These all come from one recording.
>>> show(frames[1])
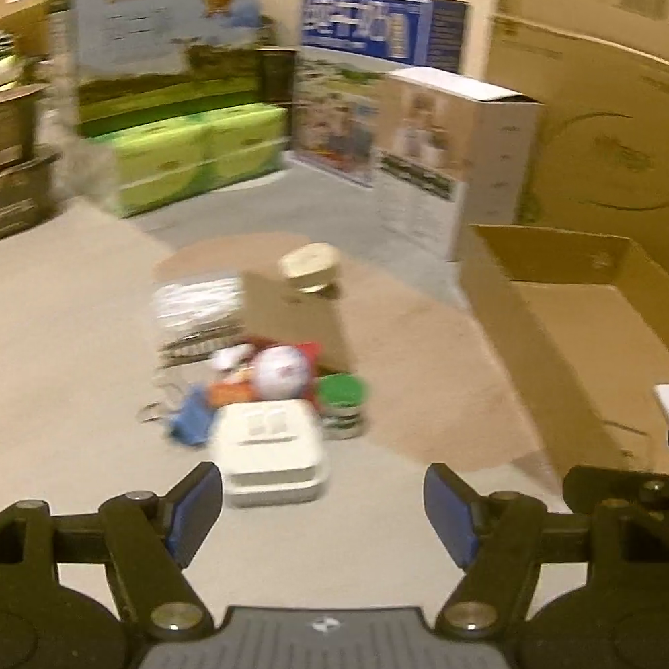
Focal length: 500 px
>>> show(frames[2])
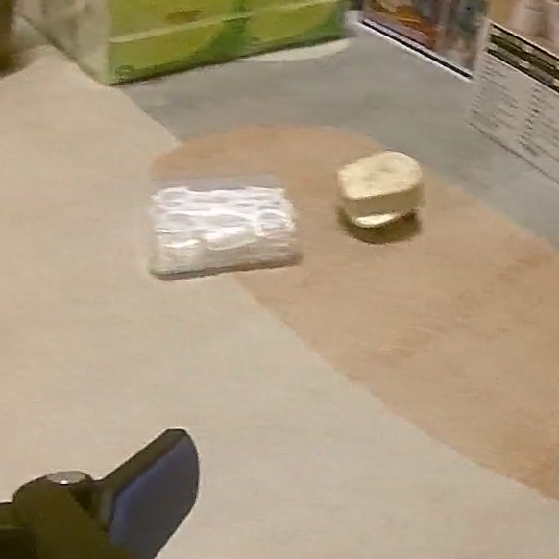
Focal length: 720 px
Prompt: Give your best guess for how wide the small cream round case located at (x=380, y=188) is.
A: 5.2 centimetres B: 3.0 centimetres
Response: A

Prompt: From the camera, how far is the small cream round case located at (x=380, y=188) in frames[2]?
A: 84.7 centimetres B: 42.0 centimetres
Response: B

